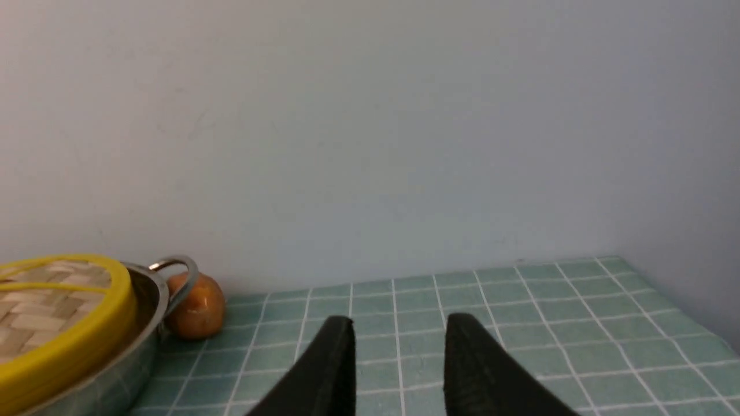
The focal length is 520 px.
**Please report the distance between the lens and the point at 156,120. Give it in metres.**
Around 0.530 m

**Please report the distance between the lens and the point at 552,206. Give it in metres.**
Around 0.573 m

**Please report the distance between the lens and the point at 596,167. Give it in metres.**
Around 0.556 m

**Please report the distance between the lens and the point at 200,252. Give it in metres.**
Around 0.592 m

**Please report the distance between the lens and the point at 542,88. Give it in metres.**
Around 0.522 m

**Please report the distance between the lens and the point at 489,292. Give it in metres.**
Around 0.547 m

